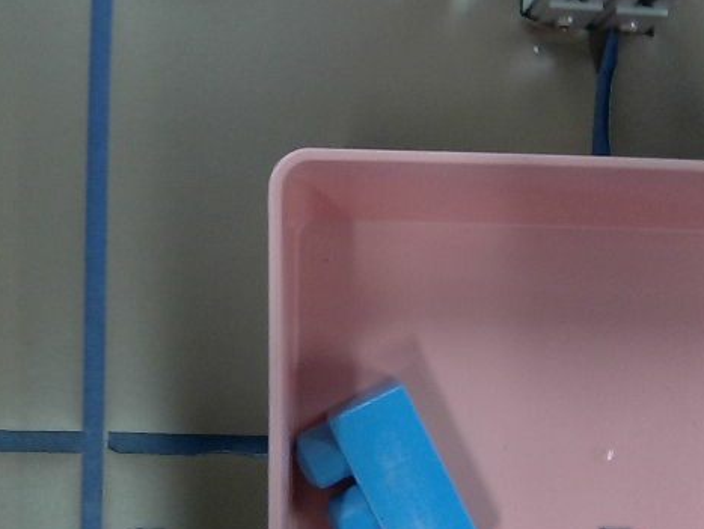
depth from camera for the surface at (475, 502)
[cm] 34 cm
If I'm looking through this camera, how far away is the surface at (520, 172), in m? 0.26 m
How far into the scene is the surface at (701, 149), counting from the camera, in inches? 14 in
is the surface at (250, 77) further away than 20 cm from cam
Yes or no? yes
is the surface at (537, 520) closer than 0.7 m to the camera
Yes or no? yes
